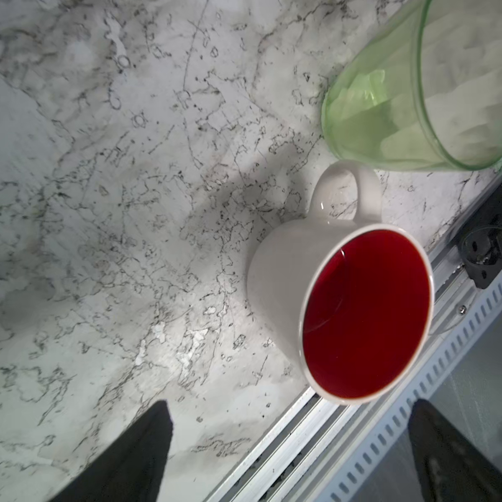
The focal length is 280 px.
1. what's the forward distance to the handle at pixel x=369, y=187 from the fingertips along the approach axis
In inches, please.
3.1 inches.
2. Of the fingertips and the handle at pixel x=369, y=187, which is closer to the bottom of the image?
The fingertips.
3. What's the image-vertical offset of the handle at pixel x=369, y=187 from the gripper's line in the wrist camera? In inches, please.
2.1 inches up.
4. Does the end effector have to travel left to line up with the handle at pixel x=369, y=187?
Nope.
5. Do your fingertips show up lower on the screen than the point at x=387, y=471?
Nope.
